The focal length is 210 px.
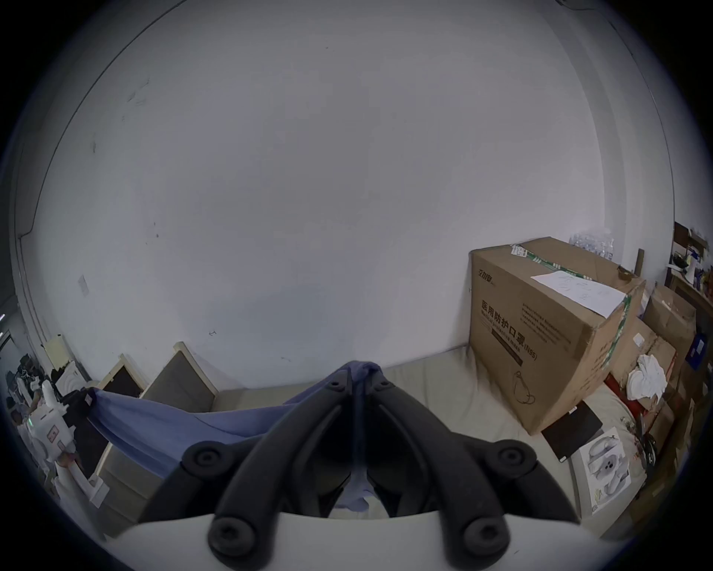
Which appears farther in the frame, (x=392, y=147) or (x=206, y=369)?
(x=206, y=369)

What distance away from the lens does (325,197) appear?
2.265 ft

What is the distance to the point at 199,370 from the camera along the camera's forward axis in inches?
36.96

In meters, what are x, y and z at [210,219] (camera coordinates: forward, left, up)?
(0.680, 0.577, 0.262)

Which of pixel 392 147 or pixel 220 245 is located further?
pixel 220 245

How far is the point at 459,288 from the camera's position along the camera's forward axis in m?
0.864

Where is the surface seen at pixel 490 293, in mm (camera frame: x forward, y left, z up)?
(725, -527, -30)

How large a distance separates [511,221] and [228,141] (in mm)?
1203

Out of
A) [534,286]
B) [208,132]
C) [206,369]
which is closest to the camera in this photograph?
[534,286]

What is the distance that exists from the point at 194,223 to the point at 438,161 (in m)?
0.987

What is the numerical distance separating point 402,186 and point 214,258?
31.03 inches

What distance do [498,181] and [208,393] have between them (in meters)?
1.817

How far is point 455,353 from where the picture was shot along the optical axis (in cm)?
95.7

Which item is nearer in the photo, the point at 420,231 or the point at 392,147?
the point at 392,147

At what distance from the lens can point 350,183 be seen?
2.216 feet

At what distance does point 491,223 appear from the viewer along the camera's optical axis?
75.2cm

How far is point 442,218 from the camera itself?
2.429 feet

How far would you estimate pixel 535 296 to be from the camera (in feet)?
1.530

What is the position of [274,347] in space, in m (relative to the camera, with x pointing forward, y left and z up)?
(0.920, 0.386, -0.287)

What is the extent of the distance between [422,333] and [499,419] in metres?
0.518

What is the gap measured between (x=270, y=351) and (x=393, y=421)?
0.999 meters

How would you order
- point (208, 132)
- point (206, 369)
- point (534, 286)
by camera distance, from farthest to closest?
point (206, 369), point (208, 132), point (534, 286)

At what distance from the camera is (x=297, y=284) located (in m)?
0.809
